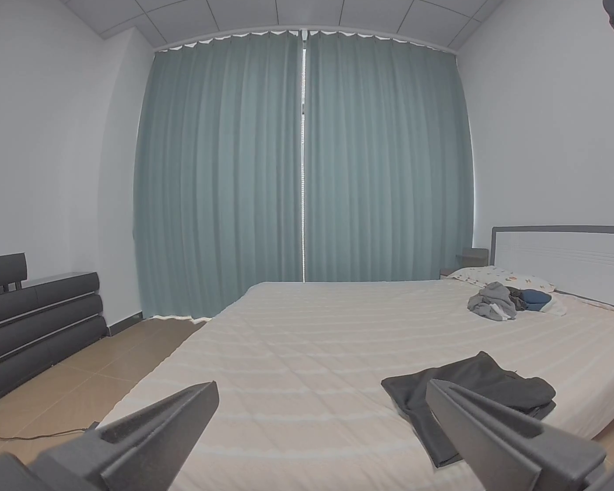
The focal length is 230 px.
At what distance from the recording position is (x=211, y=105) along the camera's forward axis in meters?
1.904

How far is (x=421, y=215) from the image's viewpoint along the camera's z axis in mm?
1948

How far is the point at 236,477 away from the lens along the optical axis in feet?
0.693

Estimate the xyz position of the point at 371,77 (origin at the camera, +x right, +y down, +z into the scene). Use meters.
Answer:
(0.595, -1.647, 1.925)

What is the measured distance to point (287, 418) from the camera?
0.324 meters

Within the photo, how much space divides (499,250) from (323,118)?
1906 millimetres

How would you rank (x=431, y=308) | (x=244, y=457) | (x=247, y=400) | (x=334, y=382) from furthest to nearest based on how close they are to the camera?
1. (x=431, y=308)
2. (x=334, y=382)
3. (x=247, y=400)
4. (x=244, y=457)

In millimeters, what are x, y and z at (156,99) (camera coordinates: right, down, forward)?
(-1517, -1515, 1883)

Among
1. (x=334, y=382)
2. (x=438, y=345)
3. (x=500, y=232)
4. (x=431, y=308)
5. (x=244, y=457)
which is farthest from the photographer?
(x=500, y=232)

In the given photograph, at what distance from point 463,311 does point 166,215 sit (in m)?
2.311

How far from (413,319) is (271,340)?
54.0 cm

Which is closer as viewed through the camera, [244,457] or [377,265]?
[244,457]

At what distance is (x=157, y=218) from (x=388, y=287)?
204.4 centimetres

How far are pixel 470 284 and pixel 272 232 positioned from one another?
63.11 inches

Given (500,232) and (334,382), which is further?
(500,232)

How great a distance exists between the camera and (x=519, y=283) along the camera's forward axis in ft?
3.369

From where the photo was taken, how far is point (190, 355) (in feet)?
1.750

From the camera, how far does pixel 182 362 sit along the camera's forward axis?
0.490 m

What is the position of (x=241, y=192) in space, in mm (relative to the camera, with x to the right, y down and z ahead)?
(-559, -460, 1928)

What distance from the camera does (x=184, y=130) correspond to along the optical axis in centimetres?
190.2

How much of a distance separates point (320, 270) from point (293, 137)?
1.185 m

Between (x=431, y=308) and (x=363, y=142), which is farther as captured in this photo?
(x=363, y=142)

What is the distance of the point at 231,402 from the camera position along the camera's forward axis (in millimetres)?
361
